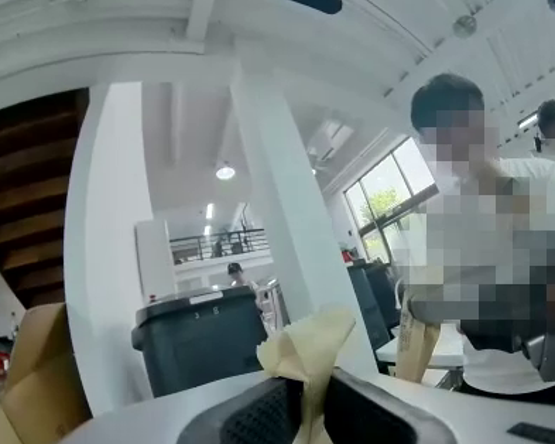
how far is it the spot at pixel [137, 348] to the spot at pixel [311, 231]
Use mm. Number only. 873
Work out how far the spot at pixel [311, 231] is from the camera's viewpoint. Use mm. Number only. 828
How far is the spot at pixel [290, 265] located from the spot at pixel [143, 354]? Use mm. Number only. 703
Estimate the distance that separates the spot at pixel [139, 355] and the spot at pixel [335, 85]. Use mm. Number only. 2407
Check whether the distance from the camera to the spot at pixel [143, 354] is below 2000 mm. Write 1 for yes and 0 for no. 1
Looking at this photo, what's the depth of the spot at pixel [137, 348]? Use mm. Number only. 728
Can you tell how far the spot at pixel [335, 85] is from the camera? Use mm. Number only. 1715
